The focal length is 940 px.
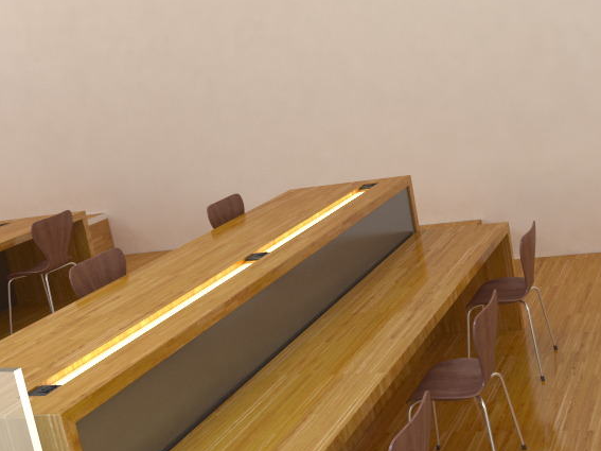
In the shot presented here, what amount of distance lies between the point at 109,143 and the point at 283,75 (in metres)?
1.68

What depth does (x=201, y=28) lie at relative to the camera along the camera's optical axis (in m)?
7.16

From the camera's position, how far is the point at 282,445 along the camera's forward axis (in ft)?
9.09

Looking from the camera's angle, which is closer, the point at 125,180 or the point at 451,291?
the point at 451,291

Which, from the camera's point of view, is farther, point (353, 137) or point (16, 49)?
point (16, 49)

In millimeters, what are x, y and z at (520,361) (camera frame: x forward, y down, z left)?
(4693, 683, -1110)

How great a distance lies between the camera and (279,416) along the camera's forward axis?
299 centimetres

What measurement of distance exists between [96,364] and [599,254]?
4.38m

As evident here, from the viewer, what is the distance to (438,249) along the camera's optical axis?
15.6 ft

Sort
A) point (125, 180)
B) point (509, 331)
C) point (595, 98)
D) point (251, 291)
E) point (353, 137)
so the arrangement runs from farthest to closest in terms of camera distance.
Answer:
1. point (125, 180)
2. point (353, 137)
3. point (595, 98)
4. point (509, 331)
5. point (251, 291)

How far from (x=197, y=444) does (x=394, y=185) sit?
2.46 meters

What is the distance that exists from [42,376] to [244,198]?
460cm

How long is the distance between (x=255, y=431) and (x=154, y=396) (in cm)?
33

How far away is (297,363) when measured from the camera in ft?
11.4

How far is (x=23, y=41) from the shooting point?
783cm

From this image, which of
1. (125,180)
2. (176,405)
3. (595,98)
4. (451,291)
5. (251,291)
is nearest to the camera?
(176,405)

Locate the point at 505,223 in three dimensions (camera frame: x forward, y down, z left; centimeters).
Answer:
(506, -1, -111)

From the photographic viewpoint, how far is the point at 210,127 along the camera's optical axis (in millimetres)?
7342

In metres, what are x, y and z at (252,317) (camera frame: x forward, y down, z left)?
(3.49, 0.34, 0.18)

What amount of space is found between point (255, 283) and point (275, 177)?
3.76m

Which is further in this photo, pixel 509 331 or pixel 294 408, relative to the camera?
pixel 509 331

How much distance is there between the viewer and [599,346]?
468 centimetres

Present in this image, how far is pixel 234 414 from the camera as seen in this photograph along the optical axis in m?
3.08
